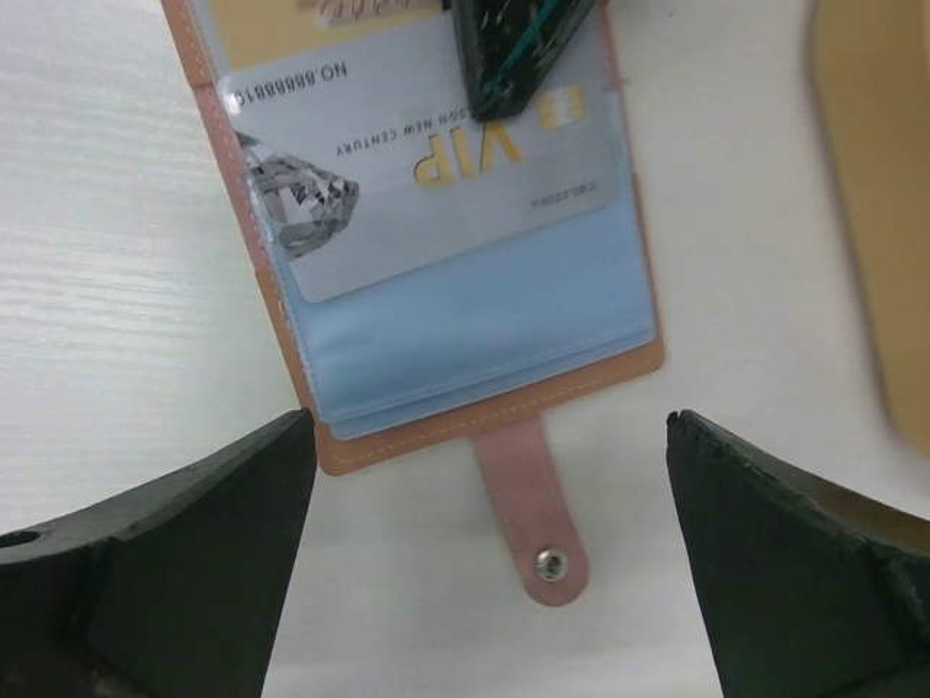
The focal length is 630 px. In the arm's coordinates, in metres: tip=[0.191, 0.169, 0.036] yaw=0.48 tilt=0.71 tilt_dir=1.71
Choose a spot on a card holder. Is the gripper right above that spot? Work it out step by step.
Card holder: pixel (493, 335)
Spot straight below the gripper: (467, 396)
Error right in the image ≈ 0.007 m
Error up in the image ≈ 0.017 m
Image right, in the arm's axes = (cos(yaw), sin(yaw)) = (cos(0.48), sin(0.48)) = (0.887, 0.462)
Image up, in the arm's axes = (-sin(yaw), cos(yaw)) = (-0.462, 0.887)
Move = error right * image right + error up * image up = 0.007 * (0.887, 0.462) + 0.017 * (-0.462, 0.887) = (-0.002, 0.018) m
Target = tip + move = (0.191, 0.169) + (-0.002, 0.018) = (0.189, 0.187) m
Distance to move = sqrt((-0.002)^2 + 0.018^2) = 0.018 m
Lined up (within 0.02 m)? 0.018 < 0.02, so yes
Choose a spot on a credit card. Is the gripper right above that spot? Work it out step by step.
Credit card: pixel (435, 189)
Spot straight below the gripper: (467, 396)
Error right in the image ≈ -0.008 m
Error up in the image ≈ 0.054 m
Image right, in the arm's axes = (cos(yaw), sin(yaw)) = (cos(0.48), sin(0.48)) = (0.887, 0.462)
Image up, in the arm's axes = (-sin(yaw), cos(yaw)) = (-0.462, 0.887)
Move = error right * image right + error up * image up = -0.008 * (0.887, 0.462) + 0.054 * (-0.462, 0.887) = (-0.032, 0.044) m
Target = tip + move = (0.191, 0.169) + (-0.032, 0.044) = (0.159, 0.213) m
Distance to move = sqrt((-0.032)^2 + 0.044^2) = 0.054 m
Lined up (within 0.02 m)? 0.054 >= 0.02, so no
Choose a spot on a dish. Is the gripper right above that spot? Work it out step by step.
Dish: pixel (900, 247)
Spot straight below the gripper: (467, 396)
Error right in the image ≈ 0.121 m
Error up in the image ≈ 0.039 m
Image right, in the arm's axes = (cos(yaw), sin(yaw)) = (cos(0.48), sin(0.48)) = (0.887, 0.462)
Image up, in the arm's axes = (-sin(yaw), cos(yaw)) = (-0.462, 0.887)
Move = error right * image right + error up * image up = 0.121 * (0.887, 0.462) + 0.039 * (-0.462, 0.887) = (0.089, 0.090) m
Target = tip + move = (0.191, 0.169) + (0.089, 0.090) = (0.280, 0.259) m
Distance to move = sqrt(0.089^2 + 0.090^2) = 0.127 m
Lined up (within 0.02 m)? 0.127 >= 0.02, so no
